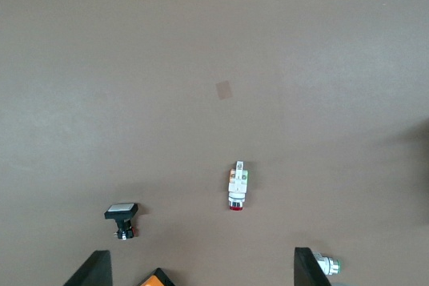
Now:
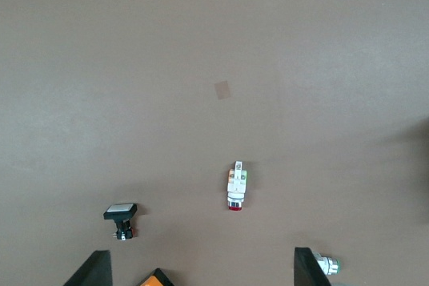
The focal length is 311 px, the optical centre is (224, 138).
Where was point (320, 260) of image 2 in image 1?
[321, 260]
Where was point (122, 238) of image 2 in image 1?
[123, 237]
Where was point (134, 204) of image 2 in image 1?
[135, 204]
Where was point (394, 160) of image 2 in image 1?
[395, 161]
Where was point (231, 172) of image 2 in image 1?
[232, 172]
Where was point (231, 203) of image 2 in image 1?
[232, 203]
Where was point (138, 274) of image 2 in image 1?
[138, 274]
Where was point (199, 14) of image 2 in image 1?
[201, 14]
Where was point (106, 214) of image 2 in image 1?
[106, 213]
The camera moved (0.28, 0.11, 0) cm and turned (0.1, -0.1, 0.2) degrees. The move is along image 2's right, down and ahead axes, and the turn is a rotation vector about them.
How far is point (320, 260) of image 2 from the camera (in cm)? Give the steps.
Same point in image 1: (321, 260)
Lens distortion: small
Without the rotation = (321, 260) rotated by (-0.1, 0.1, -0.2) degrees = (322, 260)
Shift in x = 322 - 320 = 2 px, too small to triangulate
Depth by eye ~ 52.4 cm
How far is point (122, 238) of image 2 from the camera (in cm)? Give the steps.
Same point in image 1: (123, 237)
Lens distortion: small
Without the rotation = (123, 237) rotated by (-0.1, 0.1, -0.2) degrees = (124, 238)
Shift in x = 124 - 122 = 2 px, too small to triangulate
Depth by eye ~ 55.3 cm
